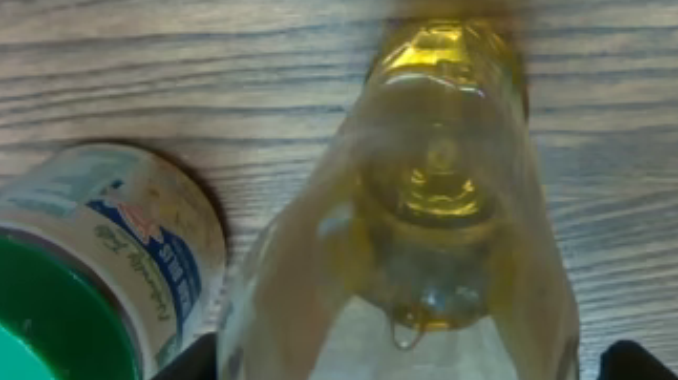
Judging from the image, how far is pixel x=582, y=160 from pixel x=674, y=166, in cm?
2.7 centimeters
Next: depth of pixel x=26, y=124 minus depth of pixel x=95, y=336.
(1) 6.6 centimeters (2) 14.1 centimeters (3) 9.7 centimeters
(1)
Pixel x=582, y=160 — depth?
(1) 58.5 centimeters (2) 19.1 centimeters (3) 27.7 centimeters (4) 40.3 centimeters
(2)
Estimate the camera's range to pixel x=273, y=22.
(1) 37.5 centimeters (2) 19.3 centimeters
(2)
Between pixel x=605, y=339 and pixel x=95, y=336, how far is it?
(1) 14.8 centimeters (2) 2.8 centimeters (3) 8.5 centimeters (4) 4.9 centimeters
(1)
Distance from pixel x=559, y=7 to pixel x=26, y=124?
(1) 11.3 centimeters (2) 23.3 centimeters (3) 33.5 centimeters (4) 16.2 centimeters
(4)
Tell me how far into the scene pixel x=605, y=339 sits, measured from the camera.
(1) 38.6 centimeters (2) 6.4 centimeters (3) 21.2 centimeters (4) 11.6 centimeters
(3)
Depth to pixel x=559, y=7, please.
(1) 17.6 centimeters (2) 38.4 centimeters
(1)
